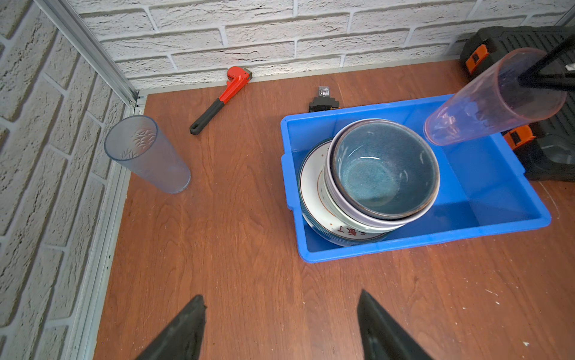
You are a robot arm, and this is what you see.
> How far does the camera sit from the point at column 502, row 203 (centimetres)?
It's about 33.7 centimetres away.
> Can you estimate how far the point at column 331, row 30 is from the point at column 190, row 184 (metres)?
Estimated: 0.494 metres.
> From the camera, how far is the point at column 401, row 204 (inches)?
Roughly 11.4 inches from the viewpoint.
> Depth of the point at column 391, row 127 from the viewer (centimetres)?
I'd say 30.5 centimetres.
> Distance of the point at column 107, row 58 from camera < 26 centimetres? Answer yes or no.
no
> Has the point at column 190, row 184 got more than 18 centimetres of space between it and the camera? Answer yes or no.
yes
